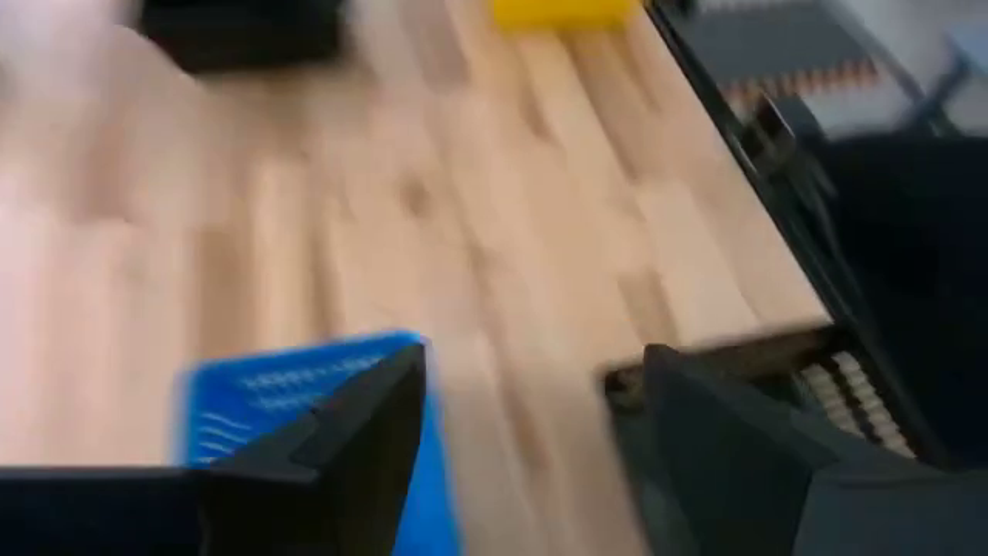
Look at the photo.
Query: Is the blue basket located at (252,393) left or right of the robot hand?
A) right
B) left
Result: B
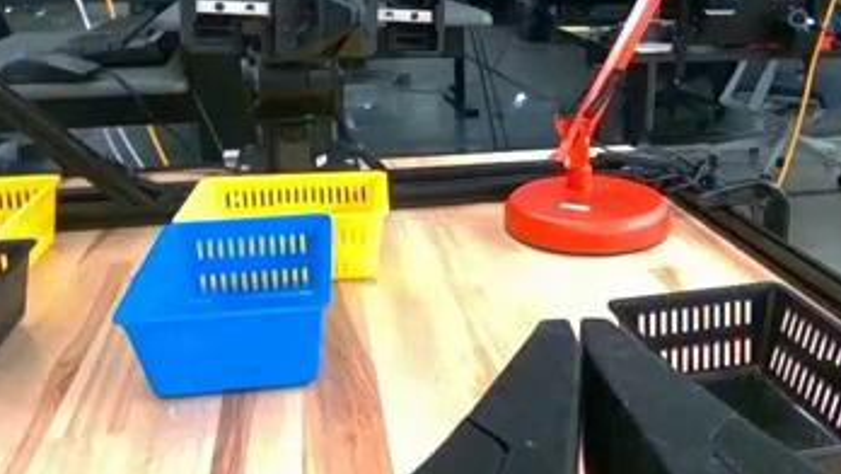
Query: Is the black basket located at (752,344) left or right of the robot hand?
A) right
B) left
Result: A
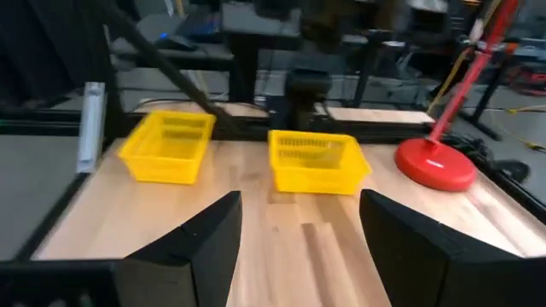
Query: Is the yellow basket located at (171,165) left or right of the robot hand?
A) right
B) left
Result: B
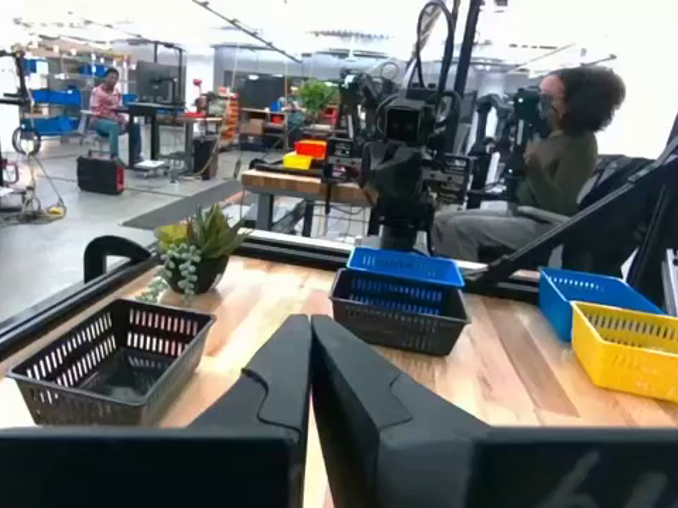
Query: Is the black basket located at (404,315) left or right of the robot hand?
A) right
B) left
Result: A
